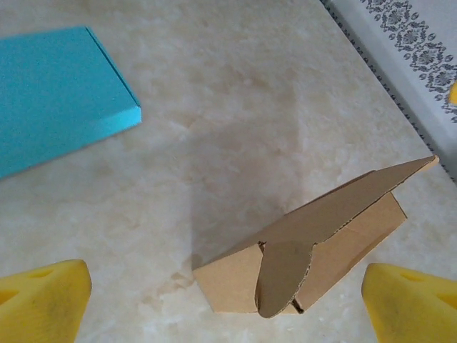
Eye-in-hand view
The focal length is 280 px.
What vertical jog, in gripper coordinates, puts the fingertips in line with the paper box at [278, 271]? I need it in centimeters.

4.7 down

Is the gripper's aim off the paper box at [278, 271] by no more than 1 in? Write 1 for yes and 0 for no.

0

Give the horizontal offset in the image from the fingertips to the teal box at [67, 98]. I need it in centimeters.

17.0 left

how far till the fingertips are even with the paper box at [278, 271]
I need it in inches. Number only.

1.9

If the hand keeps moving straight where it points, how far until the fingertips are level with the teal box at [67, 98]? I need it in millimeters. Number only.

234

